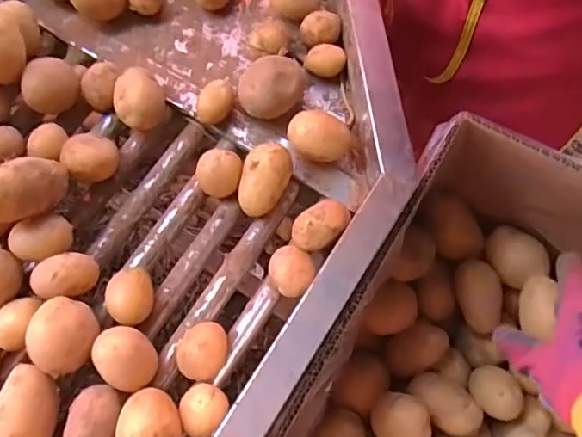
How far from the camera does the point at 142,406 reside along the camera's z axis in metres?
0.34

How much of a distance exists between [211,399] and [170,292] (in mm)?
87

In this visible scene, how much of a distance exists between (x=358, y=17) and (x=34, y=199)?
0.27 meters

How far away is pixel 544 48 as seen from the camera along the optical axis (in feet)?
1.40

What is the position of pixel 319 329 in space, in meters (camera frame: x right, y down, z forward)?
(0.018, 0.069, 0.345)

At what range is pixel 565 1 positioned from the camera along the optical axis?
37.2 cm

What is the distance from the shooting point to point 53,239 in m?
0.39

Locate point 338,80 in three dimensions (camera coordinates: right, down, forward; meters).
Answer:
(0.039, -0.114, 0.455)

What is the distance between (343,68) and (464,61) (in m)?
0.12

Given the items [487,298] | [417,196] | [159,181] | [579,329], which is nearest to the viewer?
[579,329]

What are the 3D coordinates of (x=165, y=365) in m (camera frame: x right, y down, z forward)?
(-0.086, 0.101, 0.380)

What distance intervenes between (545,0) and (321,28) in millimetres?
164

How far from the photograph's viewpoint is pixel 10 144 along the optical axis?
419mm

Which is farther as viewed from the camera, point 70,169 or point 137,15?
point 137,15

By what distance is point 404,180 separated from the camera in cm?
37.5

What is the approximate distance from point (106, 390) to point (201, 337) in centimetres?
6.8

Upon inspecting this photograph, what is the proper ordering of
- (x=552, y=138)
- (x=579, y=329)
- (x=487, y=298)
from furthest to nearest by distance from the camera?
(x=552, y=138) > (x=487, y=298) > (x=579, y=329)

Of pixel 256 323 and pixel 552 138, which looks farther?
pixel 552 138

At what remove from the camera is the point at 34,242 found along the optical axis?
379mm

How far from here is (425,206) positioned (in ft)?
1.60

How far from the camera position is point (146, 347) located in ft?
1.20

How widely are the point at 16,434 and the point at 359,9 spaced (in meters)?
0.38
